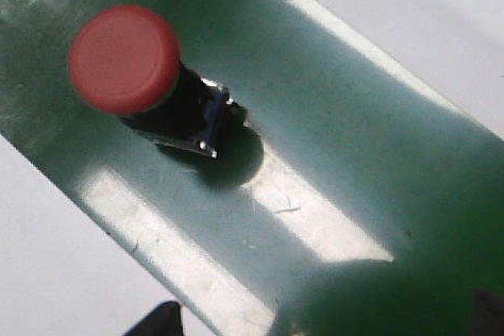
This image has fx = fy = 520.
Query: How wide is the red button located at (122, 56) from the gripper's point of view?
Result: Around 0.034 meters, I'd say.
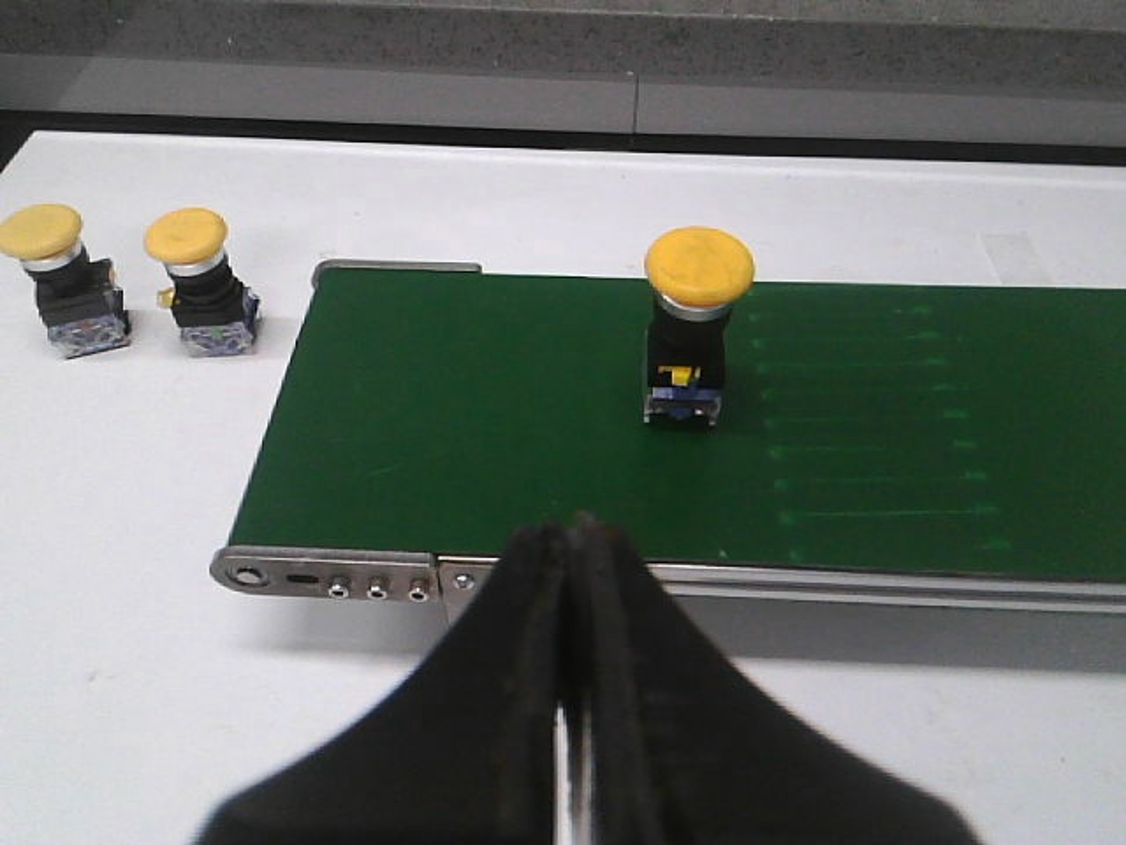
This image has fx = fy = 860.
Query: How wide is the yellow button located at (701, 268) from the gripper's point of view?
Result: Around 0.038 meters, I'd say.
